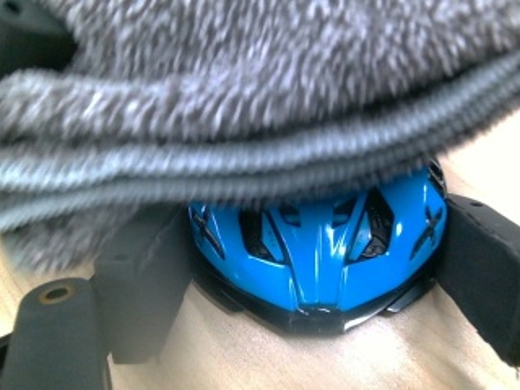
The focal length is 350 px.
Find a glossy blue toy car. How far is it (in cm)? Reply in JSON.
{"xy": [316, 264], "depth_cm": 8.5}
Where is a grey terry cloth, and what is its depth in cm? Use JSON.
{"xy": [236, 101], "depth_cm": 5.5}
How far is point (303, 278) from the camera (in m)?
0.084
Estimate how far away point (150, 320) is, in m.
0.075
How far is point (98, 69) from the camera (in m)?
0.067
